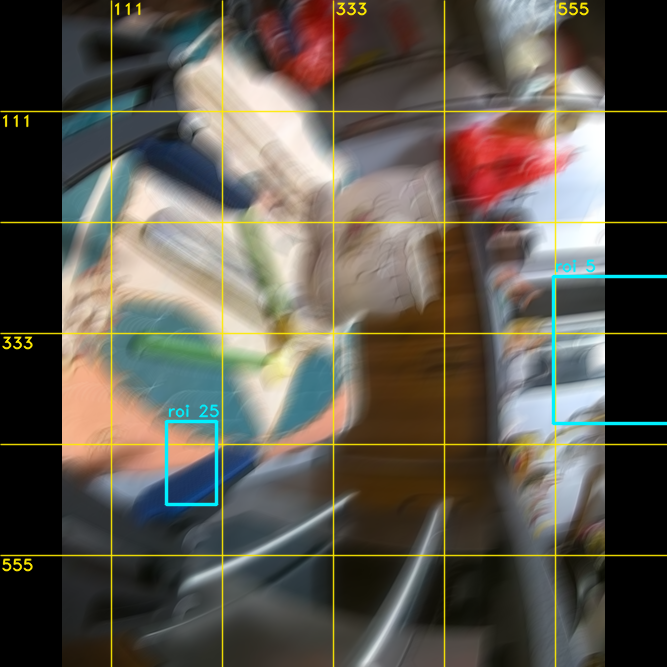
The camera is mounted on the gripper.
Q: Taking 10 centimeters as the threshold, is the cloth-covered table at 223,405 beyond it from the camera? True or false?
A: true
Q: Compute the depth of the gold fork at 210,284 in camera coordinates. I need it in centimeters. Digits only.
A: 18.5
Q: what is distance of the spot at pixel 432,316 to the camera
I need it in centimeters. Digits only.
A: 112.1
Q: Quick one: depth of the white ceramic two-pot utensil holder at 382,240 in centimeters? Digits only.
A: 28.0
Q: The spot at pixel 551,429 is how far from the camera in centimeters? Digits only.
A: 119.6
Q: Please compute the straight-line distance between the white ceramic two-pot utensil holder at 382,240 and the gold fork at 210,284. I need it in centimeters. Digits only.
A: 17.6
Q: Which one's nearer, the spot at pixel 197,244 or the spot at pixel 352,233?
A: spot at pixel 197,244
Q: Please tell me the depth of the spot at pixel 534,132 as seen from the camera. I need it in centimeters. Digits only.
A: 70.8
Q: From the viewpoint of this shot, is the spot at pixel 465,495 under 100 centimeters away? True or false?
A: true
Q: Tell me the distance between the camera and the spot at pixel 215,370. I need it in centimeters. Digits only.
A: 18.3
